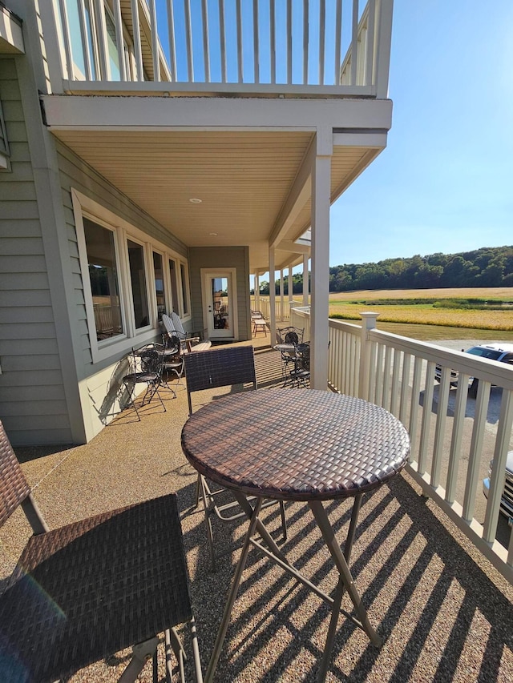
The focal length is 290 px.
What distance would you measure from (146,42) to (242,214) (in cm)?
309

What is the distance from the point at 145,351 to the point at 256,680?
3.42m

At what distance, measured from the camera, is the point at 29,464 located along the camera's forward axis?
2.45 meters

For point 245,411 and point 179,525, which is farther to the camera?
point 245,411

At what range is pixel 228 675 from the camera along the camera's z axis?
1027 millimetres

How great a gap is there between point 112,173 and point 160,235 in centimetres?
220

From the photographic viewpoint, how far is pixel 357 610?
1.07 m

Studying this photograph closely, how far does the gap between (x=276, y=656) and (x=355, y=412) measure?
3.19ft

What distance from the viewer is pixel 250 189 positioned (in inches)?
149

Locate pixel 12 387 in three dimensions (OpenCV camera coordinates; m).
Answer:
(-2.27, 0.43, 2.65)

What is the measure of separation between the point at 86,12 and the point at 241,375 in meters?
4.24

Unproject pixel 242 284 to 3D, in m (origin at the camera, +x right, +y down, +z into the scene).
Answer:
(-0.39, -1.60, 8.02)

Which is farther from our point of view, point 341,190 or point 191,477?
point 341,190

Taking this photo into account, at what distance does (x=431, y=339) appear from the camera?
13.7 metres

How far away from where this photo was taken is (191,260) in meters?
7.90

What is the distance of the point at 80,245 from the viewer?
2.78 meters

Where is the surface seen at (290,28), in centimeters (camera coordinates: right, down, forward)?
(29, -262, 239)

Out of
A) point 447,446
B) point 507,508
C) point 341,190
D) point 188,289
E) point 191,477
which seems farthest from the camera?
point 188,289

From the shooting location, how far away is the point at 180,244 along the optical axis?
7055 millimetres

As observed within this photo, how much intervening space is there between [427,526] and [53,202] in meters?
3.62

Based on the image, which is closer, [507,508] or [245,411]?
[245,411]

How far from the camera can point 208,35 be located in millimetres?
2367

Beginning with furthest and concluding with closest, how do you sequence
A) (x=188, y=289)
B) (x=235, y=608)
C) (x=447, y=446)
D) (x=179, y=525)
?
(x=188, y=289) → (x=447, y=446) → (x=235, y=608) → (x=179, y=525)
